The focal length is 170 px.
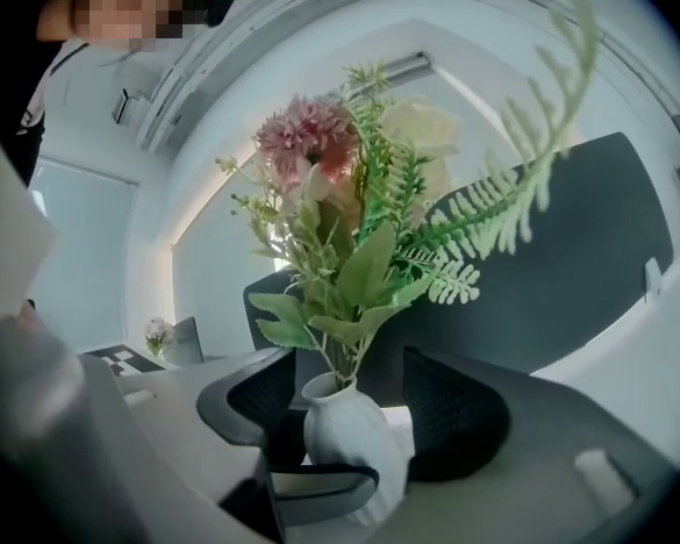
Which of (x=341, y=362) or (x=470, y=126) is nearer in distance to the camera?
(x=341, y=362)

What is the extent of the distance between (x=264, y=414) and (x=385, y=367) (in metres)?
0.169

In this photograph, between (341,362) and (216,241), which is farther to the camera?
(216,241)

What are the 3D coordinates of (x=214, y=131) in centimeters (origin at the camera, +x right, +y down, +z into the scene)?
(-57.1, -61.1, 55.8)

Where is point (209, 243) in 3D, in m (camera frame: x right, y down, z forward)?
(-0.673, -0.139, 0.792)

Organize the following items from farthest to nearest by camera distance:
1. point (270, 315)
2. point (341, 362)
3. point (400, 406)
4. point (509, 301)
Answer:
point (270, 315) → point (400, 406) → point (509, 301) → point (341, 362)

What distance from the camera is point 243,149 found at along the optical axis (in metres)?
0.692

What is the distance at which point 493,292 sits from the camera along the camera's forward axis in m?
0.146

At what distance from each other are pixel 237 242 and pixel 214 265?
0.708ft

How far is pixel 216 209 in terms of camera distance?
2.614 ft

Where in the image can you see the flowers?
[328, 190]

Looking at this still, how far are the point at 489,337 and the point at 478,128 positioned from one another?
59.1 cm

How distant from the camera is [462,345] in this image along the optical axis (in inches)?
6.27

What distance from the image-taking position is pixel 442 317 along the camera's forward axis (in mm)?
171

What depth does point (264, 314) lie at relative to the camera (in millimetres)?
288

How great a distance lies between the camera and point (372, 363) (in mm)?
204

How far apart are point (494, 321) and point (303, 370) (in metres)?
0.260

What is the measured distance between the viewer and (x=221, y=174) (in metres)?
0.781
